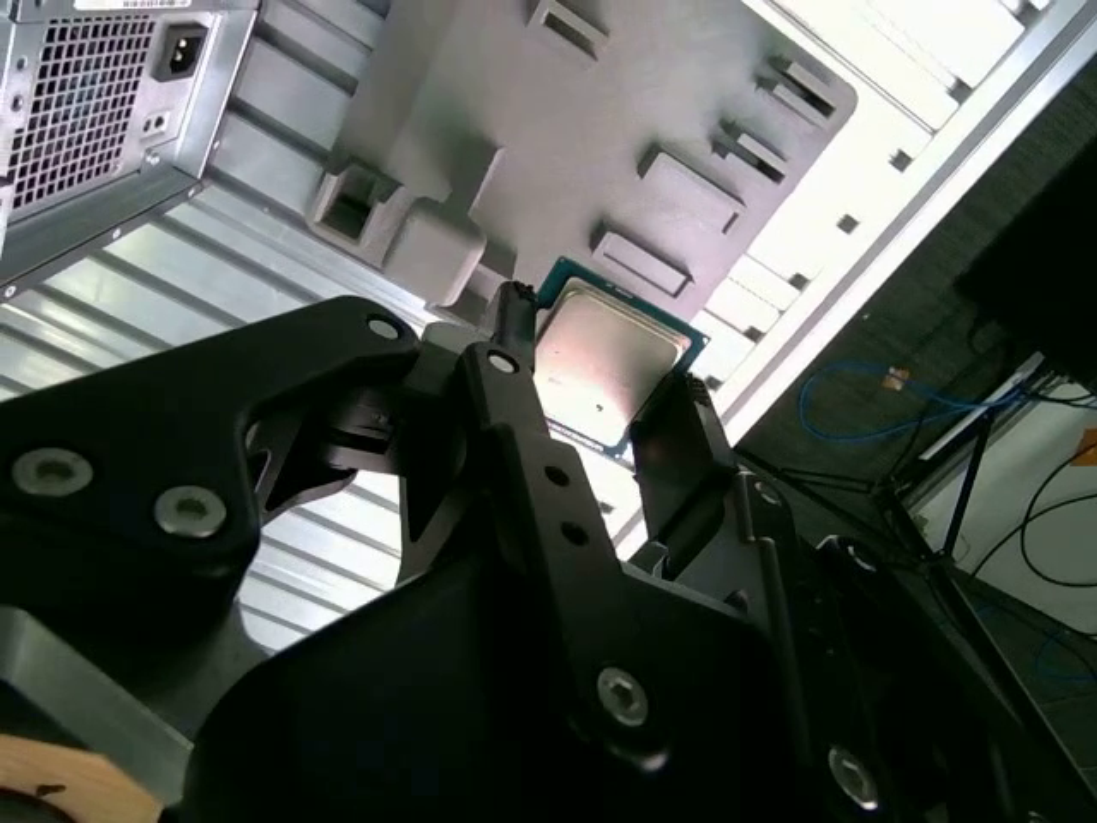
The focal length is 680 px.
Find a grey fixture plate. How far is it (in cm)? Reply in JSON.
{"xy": [467, 72], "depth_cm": 33.0}
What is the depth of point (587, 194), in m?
0.36
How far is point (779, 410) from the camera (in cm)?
142.7
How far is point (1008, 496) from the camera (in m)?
1.36
